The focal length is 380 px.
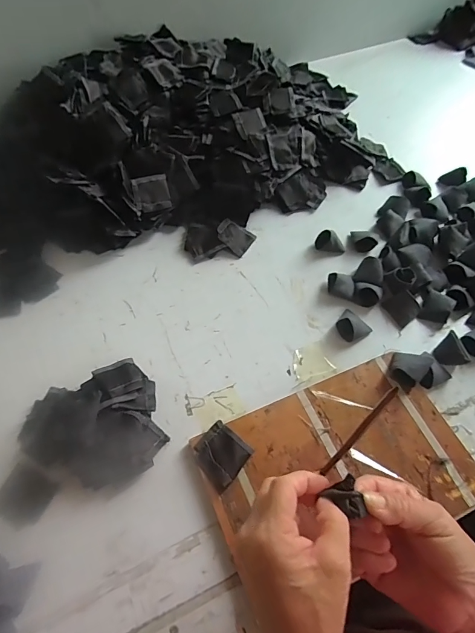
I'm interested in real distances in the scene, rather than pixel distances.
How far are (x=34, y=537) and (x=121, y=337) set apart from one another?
0.23 m

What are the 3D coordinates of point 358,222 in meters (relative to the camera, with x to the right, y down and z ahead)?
(0.191, -0.148, 0.598)

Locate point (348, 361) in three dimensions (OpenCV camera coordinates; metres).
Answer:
(0.141, 0.057, 0.478)

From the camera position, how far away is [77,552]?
1.208 feet

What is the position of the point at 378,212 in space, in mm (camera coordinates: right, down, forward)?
(223, -164, 600)

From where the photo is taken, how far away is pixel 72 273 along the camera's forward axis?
0.55 meters

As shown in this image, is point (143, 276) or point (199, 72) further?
point (199, 72)

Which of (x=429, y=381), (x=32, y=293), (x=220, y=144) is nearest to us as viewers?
(x=429, y=381)

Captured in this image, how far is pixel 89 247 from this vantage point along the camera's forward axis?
1.852 ft

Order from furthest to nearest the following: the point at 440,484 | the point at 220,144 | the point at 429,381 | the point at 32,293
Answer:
the point at 220,144
the point at 32,293
the point at 429,381
the point at 440,484

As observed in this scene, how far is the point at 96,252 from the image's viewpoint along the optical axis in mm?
565

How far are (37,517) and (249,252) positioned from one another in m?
0.42

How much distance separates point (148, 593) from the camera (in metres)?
0.35

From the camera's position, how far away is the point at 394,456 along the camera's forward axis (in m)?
0.41

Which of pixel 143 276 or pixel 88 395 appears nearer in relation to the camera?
pixel 88 395

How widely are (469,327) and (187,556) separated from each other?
1.437ft

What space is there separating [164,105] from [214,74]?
10.9cm

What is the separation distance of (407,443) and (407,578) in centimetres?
17.0

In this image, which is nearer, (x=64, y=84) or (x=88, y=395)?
(x=88, y=395)

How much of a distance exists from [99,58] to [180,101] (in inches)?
5.69

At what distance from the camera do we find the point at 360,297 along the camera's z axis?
20.12 inches

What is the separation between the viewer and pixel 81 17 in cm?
65.4

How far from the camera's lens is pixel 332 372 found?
46.6 cm
